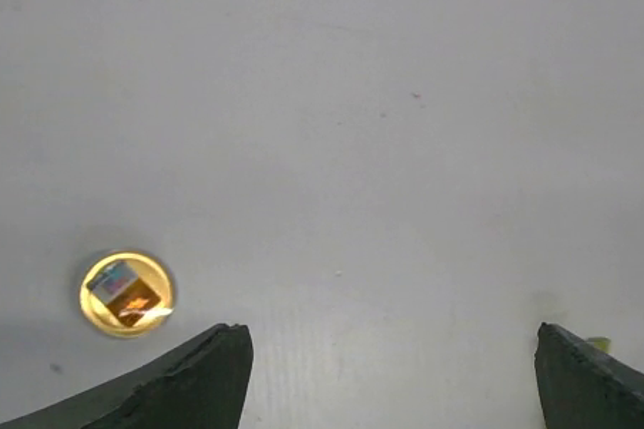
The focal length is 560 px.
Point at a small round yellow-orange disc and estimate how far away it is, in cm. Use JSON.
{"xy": [127, 287], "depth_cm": 23.4}
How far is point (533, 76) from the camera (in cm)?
39.0
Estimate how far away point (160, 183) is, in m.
0.258
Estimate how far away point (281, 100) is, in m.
0.293
